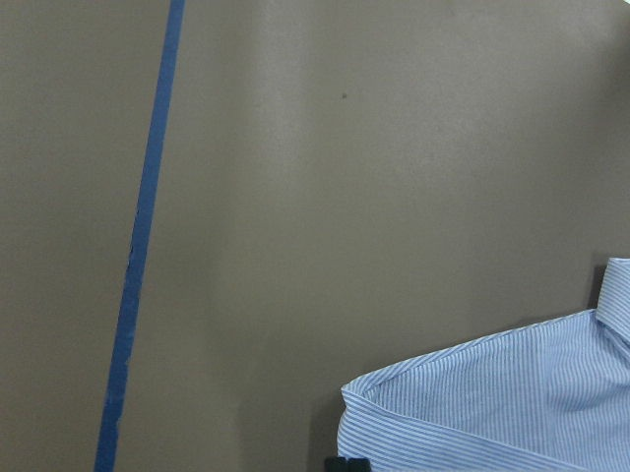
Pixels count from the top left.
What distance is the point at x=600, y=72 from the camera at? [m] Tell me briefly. Roughly 0.350 m.
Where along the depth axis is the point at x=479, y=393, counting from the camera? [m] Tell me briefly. Maybe 0.272 m.
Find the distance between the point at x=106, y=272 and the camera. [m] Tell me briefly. 0.263 m, roughly.
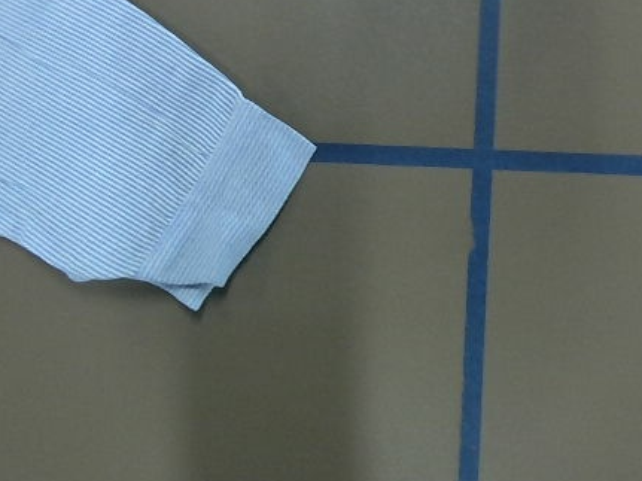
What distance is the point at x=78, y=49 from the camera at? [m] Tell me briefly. Roughly 0.365 m.
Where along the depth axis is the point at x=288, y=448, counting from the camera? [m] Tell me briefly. Maybe 0.352 m.
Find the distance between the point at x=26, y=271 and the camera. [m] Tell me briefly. 0.369 m, roughly.
